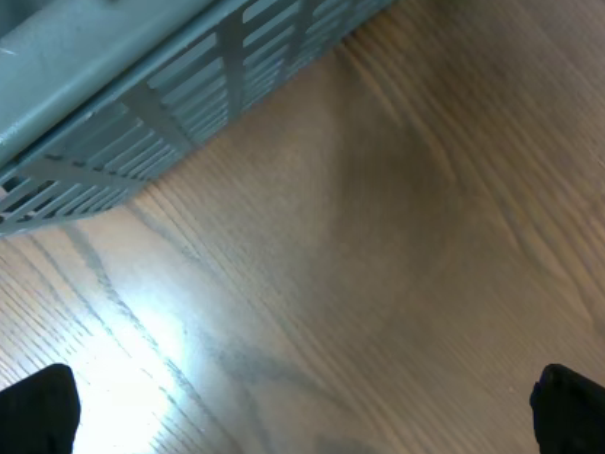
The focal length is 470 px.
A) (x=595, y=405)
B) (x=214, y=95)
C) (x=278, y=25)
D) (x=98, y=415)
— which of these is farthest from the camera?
(x=98, y=415)

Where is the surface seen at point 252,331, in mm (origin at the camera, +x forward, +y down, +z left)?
(353, 77, 38)

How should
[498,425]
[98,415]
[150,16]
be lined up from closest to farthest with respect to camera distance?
[150,16], [98,415], [498,425]

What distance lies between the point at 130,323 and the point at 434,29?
0.32 metres

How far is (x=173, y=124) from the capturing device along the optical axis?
21.8cm

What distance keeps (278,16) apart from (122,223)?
0.745ft

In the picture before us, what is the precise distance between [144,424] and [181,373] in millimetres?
45

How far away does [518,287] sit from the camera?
0.37 meters

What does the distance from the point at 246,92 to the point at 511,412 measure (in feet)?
1.03

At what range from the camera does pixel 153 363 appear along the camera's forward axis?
1.134ft

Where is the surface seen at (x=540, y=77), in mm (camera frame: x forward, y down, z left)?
(378, -120, -191)

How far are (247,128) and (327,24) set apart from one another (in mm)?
125

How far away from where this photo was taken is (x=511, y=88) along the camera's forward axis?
1.231ft

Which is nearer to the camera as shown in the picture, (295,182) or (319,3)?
(319,3)

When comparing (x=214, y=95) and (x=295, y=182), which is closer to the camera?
(x=214, y=95)

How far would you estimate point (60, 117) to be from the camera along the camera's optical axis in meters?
0.12

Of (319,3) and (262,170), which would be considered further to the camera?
(262,170)

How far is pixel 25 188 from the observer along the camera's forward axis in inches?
6.26

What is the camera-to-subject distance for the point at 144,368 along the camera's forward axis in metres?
0.34

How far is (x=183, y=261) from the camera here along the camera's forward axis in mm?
349

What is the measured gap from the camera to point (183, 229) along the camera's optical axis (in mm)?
350

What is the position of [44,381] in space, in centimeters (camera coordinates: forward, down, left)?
(8.8, 2.9, 4.8)

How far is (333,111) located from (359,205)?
7.5 centimetres
